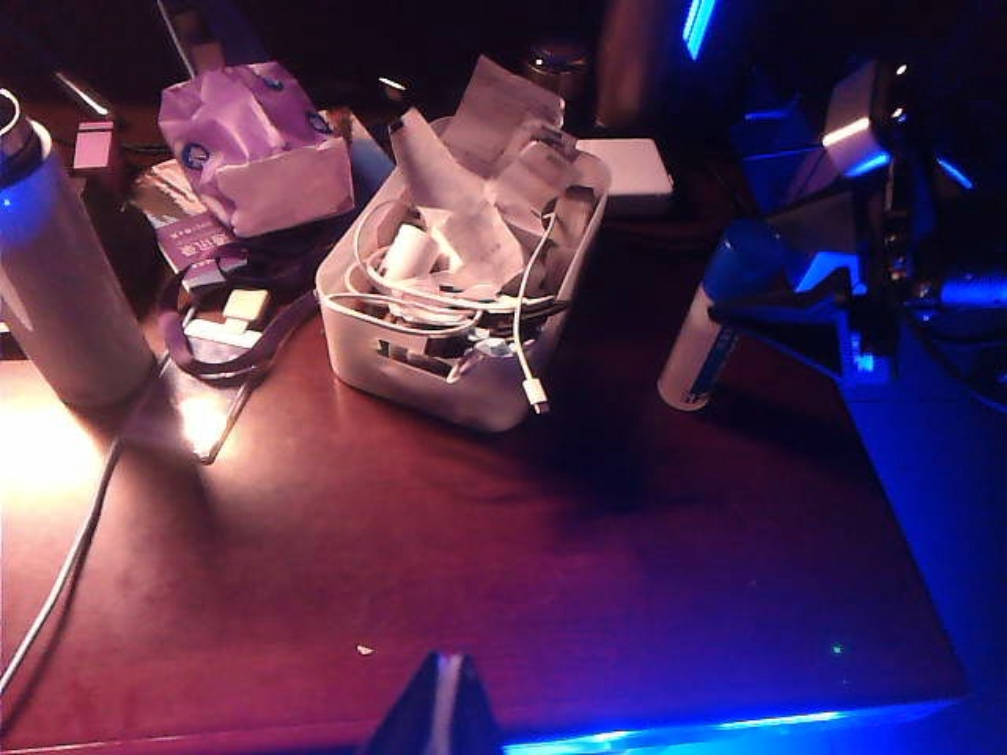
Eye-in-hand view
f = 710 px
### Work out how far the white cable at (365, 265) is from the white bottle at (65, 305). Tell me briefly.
Roughly 17.5 cm in a straight line.

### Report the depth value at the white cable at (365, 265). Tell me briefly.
Looks like 48.1 cm.

